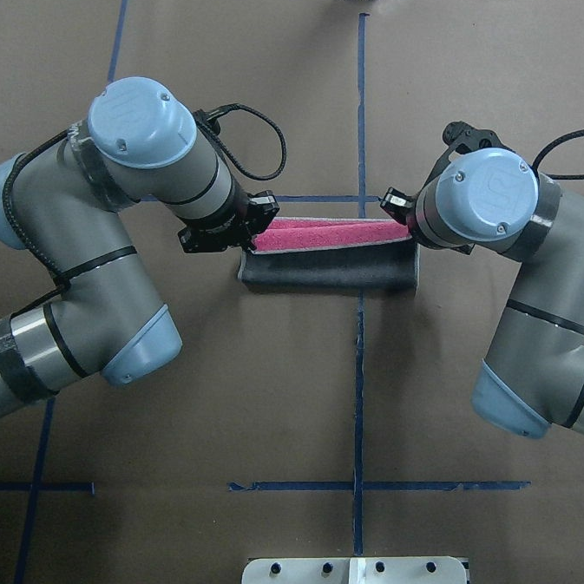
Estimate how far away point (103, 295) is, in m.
0.524
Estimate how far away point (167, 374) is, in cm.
80.0
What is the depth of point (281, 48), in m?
0.991
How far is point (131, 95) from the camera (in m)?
0.500
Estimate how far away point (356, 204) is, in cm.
89.6
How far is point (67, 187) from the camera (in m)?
0.514
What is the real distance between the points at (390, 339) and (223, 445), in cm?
25.5
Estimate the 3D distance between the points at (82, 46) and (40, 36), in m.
0.074
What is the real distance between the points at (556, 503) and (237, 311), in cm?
48.2
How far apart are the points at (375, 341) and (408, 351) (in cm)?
4.6
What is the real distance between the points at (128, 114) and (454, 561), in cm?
59.6
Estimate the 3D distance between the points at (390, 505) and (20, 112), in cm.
80.6
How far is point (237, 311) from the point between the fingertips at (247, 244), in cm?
9.5
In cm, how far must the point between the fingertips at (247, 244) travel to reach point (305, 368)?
18.4
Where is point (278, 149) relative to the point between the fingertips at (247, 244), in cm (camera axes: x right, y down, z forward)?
2.3, -14.9, 11.0
